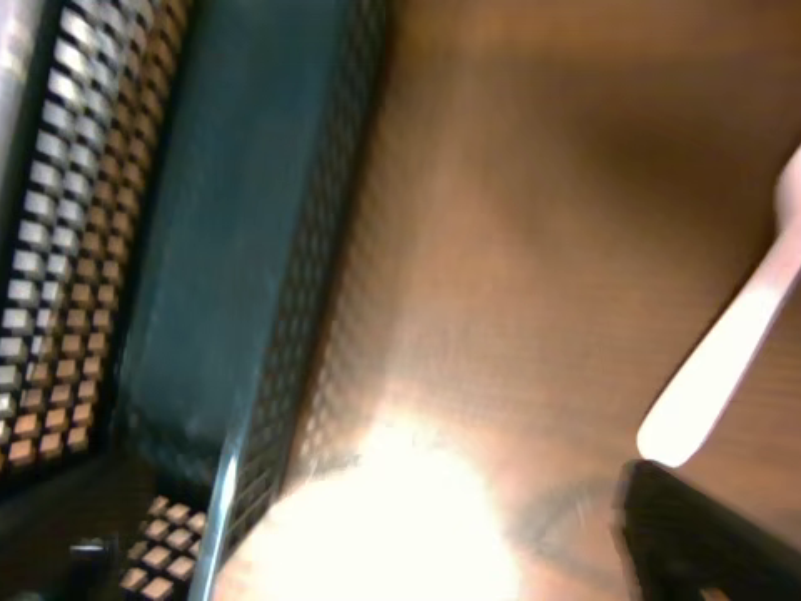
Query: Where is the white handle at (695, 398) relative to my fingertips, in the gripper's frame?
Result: right by 13.0 cm, then down by 6.0 cm, then forward by 11.6 cm
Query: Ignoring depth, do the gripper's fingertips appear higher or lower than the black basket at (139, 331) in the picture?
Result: lower
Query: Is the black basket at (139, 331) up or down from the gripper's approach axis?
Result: down
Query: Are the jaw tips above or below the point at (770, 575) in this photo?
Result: above
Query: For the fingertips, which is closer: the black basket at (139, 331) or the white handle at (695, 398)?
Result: the white handle
